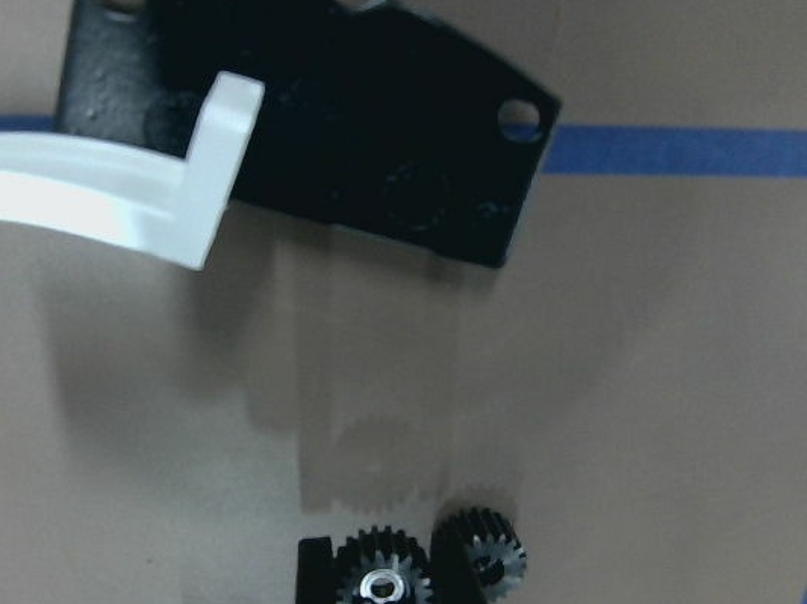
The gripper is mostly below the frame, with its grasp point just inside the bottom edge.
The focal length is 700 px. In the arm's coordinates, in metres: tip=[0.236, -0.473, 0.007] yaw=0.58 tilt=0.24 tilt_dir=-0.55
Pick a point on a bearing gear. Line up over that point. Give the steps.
Bearing gear: at (385, 597)
Where the gripper would land: (381, 582)
Gap right in the image ≈ 0.001 m
Gap up in the image ≈ 0.001 m
Image right, in the arm's axes = (cos(yaw), sin(yaw)) = (cos(0.58), sin(0.58)) = (0.836, 0.548)
Image up, in the arm's axes = (-sin(yaw), cos(yaw)) = (-0.548, 0.836)
Move = gap right · image right + gap up · image up = 0.001 · (0.836, 0.548) + 0.001 · (-0.548, 0.836) = (0.000, 0.001) m
New position = tip + move = (0.236, -0.473) + (0.000, 0.001) = (0.236, -0.472) m
Length of the move = √(0.000² + 0.001²) = 0.001 m
Lined up already (within 0.02 m)? 0.001 < 0.02, so yes
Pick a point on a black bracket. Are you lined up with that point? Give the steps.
Black bracket: at (391, 135)
Where the gripper would land: (381, 582)
Gap right in the image ≈ 0.003 m
Gap up in the image ≈ 0.098 m
Image right, in the arm's axes = (cos(yaw), sin(yaw)) = (cos(0.58), sin(0.58)) = (0.836, 0.548)
Image up, in the arm's axes = (-sin(yaw), cos(yaw)) = (-0.548, 0.836)
Move = gap right · image right + gap up · image up = 0.003 · (0.836, 0.548) + 0.098 · (-0.548, 0.836) = (-0.051, 0.084) m
New position = tip + move = (0.236, -0.473) + (-0.051, 0.084) = (0.185, -0.389) m
Length of the move = √((-0.051)² + 0.084²) = 0.098 m
Lined up (within 0.02 m)? 0.098 ≥ 0.02, so no
